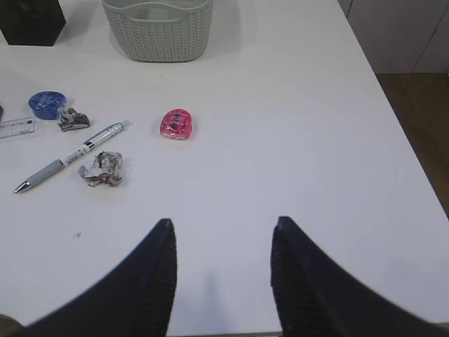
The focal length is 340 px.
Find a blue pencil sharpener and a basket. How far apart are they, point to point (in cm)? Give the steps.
Blue pencil sharpener: at (45, 103), depth ≈ 44.3 cm
Basket: at (163, 31), depth ≈ 47.3 cm
Offset in the image plane ≈ 17.7 cm
Depth offset = 47.3 - 44.3 = 3.0 cm
Straight-line distance = sqrt(offset in the image plane^2 + depth offset^2) = sqrt(17.7^2 + 3.0^2) = 18.0 cm
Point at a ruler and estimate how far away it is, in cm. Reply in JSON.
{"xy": [24, 126], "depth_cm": 43.0}
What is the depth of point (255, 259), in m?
0.338
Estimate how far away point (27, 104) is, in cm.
46.6
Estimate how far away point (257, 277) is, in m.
0.327
